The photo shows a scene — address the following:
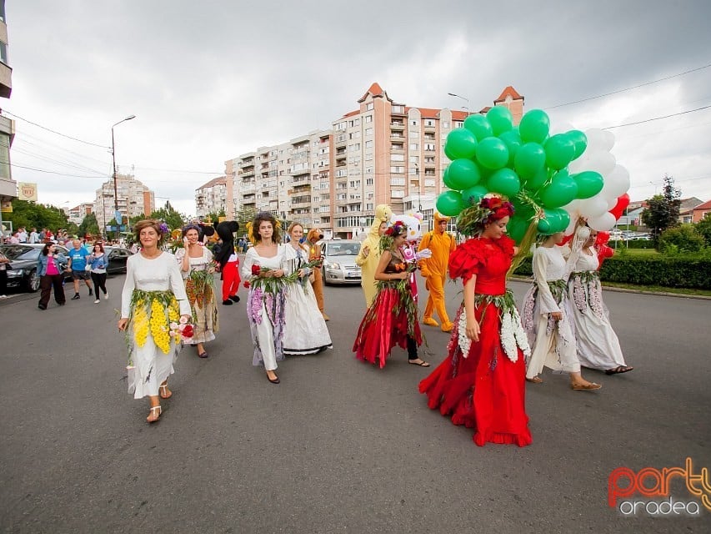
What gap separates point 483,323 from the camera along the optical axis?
139 inches

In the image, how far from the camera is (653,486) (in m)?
2.76

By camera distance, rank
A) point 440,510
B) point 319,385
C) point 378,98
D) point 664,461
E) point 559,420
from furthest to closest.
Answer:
point 378,98, point 319,385, point 559,420, point 664,461, point 440,510

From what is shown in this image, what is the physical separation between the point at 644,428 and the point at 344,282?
1038cm

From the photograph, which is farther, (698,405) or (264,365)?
(264,365)

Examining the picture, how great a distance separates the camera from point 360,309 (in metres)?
9.40

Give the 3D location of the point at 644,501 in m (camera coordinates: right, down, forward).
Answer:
(1.90, 1.54, 2.62)

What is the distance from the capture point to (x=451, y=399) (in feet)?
12.1

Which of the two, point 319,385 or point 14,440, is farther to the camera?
point 319,385

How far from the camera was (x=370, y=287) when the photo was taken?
713 centimetres

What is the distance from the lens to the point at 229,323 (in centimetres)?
835

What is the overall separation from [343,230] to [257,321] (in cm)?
6755

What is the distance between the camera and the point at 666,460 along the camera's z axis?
3.03 m

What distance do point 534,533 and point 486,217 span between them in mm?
2256

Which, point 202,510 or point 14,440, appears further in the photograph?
point 14,440

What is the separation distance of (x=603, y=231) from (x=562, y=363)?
178cm

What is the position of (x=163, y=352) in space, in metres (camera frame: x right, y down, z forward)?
(-1.99, 0.88, 4.00)

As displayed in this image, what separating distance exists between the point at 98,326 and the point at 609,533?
8.92 meters

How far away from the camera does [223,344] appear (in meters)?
6.64

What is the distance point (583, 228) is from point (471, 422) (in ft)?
8.89

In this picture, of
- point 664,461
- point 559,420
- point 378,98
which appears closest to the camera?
point 664,461

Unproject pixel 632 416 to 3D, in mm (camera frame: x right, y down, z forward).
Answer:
(2599, 1406, 3736)

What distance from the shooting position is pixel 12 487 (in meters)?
2.73
